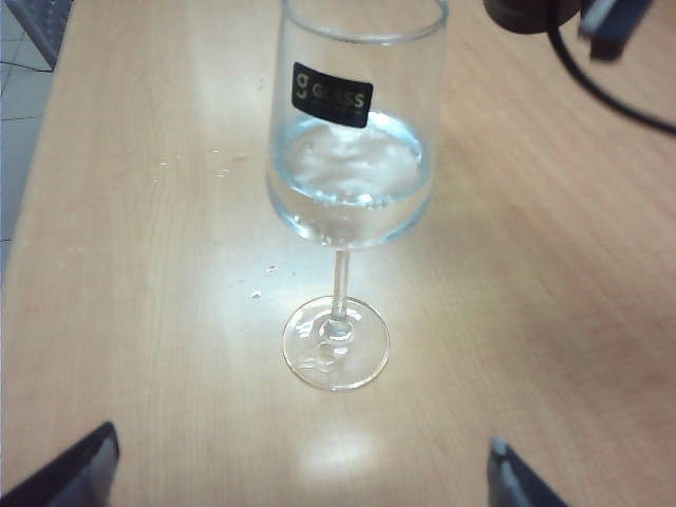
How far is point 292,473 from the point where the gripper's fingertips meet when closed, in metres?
0.20

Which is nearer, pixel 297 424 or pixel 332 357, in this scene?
pixel 297 424

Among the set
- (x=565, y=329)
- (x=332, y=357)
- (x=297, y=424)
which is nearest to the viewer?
(x=297, y=424)

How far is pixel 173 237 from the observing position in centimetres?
38.4

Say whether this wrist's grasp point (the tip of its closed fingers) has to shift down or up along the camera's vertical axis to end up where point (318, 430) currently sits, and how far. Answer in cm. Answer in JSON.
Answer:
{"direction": "down", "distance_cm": 6.7}

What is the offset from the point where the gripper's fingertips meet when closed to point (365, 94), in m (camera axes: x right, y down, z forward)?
(0.015, -0.090, 0.062)

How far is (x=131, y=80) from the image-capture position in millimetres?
536

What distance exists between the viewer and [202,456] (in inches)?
10.74

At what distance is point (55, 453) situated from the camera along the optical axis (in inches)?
10.61

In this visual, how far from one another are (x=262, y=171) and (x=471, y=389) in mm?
264

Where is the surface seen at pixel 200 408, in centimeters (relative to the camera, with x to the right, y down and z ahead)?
(-8.9, 9.3, 29.2)

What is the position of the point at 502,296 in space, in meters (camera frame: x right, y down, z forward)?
(0.117, 0.031, 0.363)

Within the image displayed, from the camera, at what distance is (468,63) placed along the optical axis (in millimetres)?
608

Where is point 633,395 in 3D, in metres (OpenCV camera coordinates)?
(0.186, 0.092, 0.314)

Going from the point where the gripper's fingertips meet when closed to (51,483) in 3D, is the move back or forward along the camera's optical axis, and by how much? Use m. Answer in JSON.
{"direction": "back", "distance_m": 0.018}

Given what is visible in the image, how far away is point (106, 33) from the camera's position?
23.85 inches

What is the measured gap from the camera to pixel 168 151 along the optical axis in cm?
45.6

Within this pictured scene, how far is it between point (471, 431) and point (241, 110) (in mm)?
387

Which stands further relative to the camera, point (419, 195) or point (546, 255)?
point (546, 255)

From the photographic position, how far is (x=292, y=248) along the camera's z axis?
15.04 inches

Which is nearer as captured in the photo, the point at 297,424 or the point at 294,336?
the point at 297,424

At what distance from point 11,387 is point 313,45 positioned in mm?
281

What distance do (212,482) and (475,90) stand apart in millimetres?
491

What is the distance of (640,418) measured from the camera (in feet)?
0.99

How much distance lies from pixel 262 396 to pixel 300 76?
0.675 ft

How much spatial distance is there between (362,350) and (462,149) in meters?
0.26

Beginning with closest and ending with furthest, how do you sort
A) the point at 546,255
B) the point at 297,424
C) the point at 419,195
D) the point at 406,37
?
the point at 406,37, the point at 419,195, the point at 297,424, the point at 546,255
